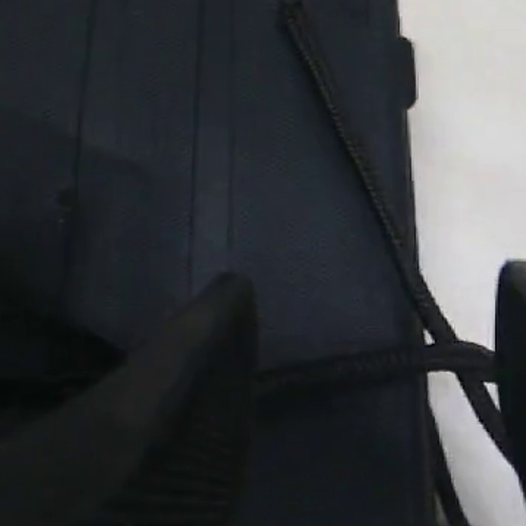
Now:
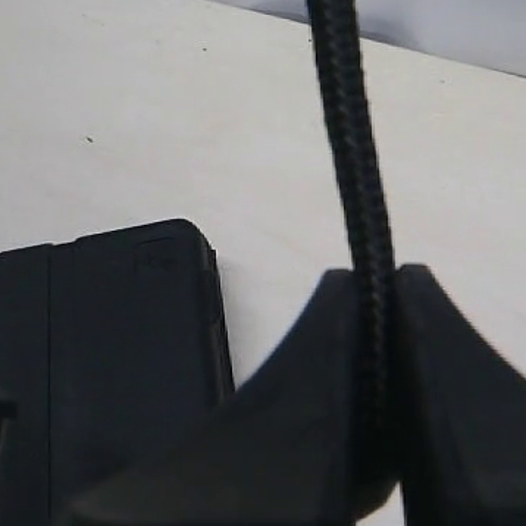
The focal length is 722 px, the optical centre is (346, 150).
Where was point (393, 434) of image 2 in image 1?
on the gripper
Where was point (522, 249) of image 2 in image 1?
out of view
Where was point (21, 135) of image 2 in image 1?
out of view
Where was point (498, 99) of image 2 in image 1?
out of view
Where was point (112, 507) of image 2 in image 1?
on the gripper
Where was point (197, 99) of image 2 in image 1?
out of view
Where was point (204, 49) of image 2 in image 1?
out of view
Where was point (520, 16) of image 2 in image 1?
out of view
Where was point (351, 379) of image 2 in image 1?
on the gripper
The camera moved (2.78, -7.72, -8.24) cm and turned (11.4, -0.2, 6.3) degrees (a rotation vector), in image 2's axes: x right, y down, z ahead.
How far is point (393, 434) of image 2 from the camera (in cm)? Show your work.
In image 1: it moves with the camera, so can't triangulate
Depth by eye ≈ 10.6 cm
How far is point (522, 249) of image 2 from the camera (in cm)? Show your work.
In image 1: out of view, so can't triangulate
Depth by eye ≈ 43.4 cm
